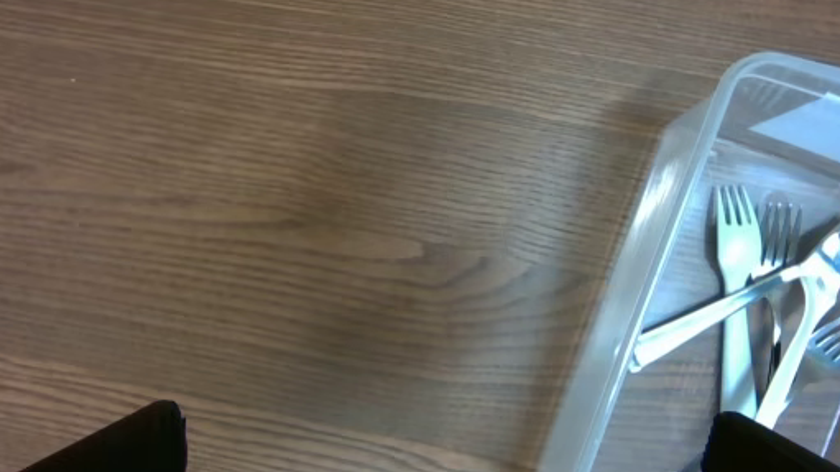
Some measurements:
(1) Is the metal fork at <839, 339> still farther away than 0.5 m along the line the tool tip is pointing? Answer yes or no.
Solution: No.
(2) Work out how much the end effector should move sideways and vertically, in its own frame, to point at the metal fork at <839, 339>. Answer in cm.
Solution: 24.0 cm to the right, 12.6 cm down.
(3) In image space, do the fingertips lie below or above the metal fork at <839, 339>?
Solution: Below.
